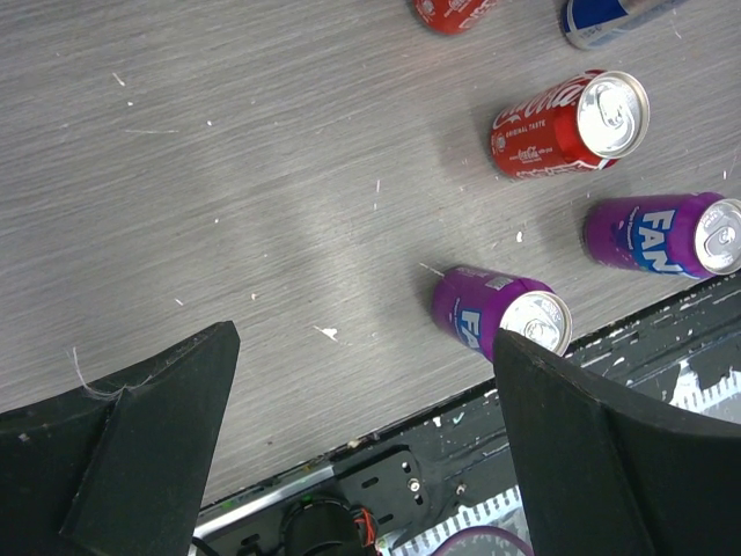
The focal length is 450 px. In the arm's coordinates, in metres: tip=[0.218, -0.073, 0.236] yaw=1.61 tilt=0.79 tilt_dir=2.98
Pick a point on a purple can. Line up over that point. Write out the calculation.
Purple can: at (500, 314)
Going straight down, the gripper lands at: (309, 270)
Error right in the image ≈ 0.113 m
Error up in the image ≈ -0.019 m
Image right, in the arm's axes = (cos(yaw), sin(yaw)) = (cos(1.61), sin(1.61)) = (-0.039, 0.999)
Image up, in the arm's axes = (-sin(yaw), cos(yaw)) = (-0.999, -0.039)
Move = error right × image right + error up × image up = 0.113 × (-0.039, 0.999) + (-0.019) × (-0.999, -0.039) = (0.015, 0.114) m
New position = tip + move = (0.218, -0.073) + (0.015, 0.114) = (0.233, 0.041) m
Distance to move = √(0.015² + 0.114²) = 0.115 m
Lined up before moving (within 0.02 m)? 0.115 ≥ 0.02, so no
